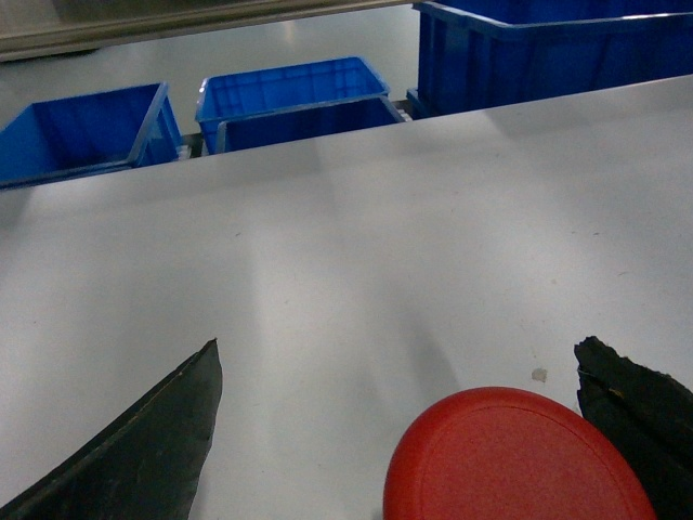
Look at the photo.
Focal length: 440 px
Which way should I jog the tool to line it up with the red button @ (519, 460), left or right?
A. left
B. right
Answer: B
